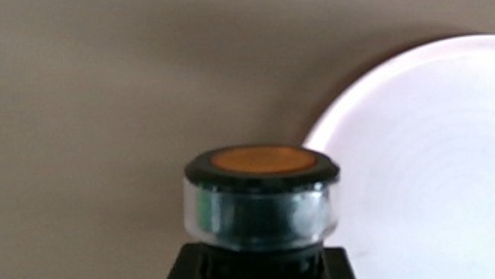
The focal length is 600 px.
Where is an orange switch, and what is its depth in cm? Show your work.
Position in the image: (262, 204)
Edges: (184, 199), (334, 199)
Size in the image = 334 - 184 = 150 px
Physical size: about 3.4 cm
Depth = focal length * physical size / size in the image = 600 * 3.4 / 150 = 13.6 cm
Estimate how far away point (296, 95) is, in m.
0.292
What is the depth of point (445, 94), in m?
0.291
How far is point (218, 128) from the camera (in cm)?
29.3
